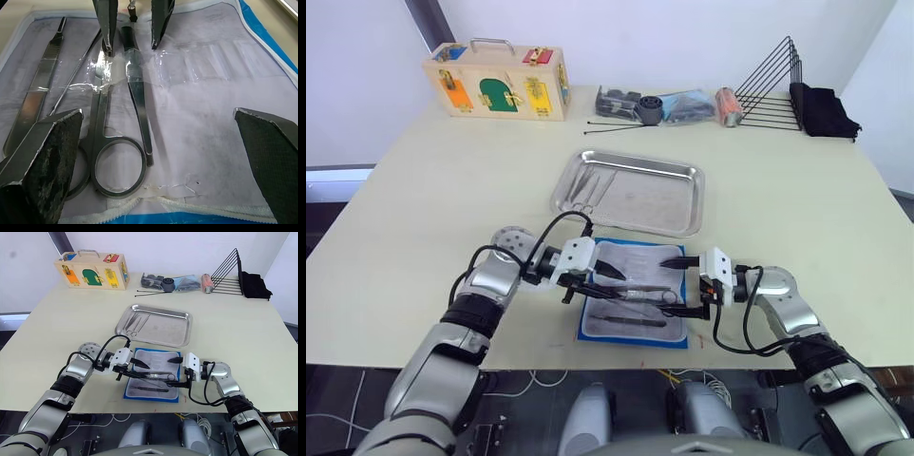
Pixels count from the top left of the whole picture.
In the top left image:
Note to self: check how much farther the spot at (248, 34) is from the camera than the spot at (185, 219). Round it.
7 cm
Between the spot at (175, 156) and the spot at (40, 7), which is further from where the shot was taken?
the spot at (40, 7)
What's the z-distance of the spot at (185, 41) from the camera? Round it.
15 cm
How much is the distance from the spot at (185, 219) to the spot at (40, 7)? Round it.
21 cm
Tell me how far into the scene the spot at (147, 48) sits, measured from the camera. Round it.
14 cm
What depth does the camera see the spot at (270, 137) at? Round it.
8 cm
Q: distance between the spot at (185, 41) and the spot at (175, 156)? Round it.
8 cm
